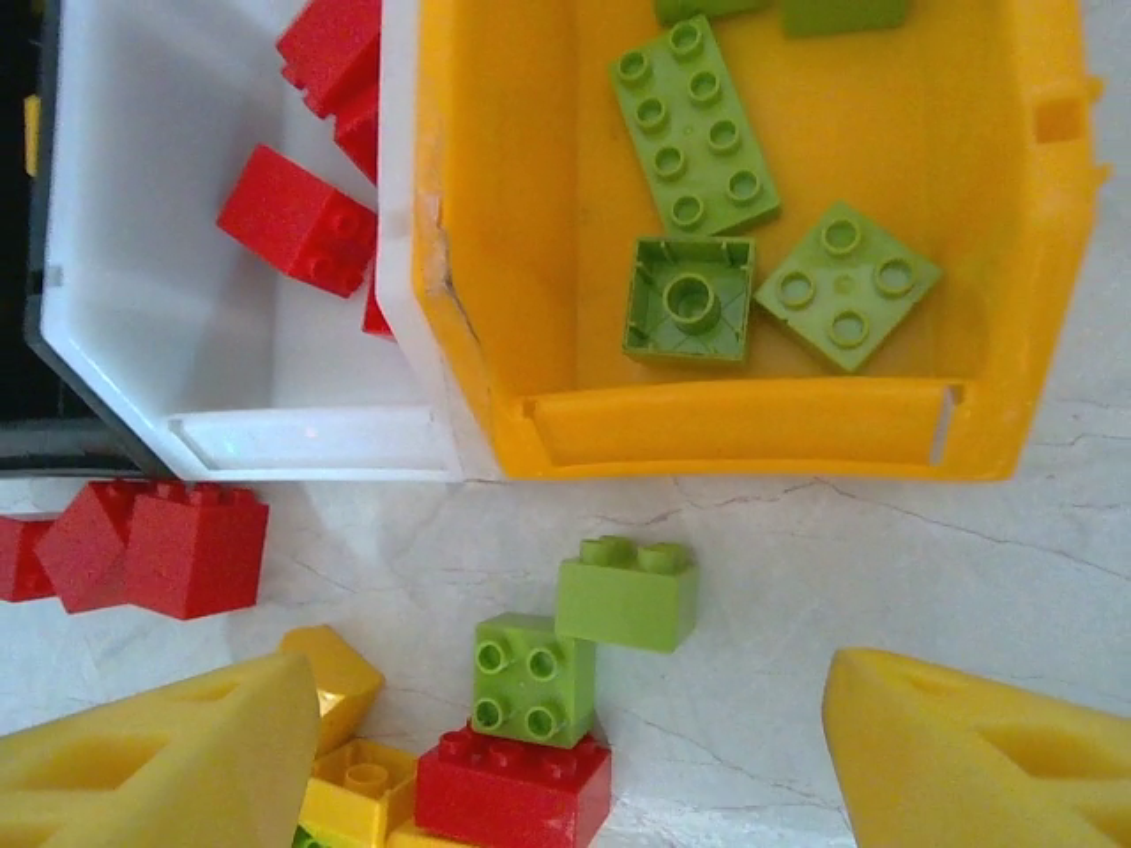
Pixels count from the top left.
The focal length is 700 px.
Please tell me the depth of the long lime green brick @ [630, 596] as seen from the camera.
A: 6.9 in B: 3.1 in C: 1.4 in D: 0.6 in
A: 6.9 in
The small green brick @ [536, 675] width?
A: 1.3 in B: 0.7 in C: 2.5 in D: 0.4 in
A: 1.3 in
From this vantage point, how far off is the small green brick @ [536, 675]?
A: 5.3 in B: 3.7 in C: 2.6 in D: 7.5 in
D: 7.5 in
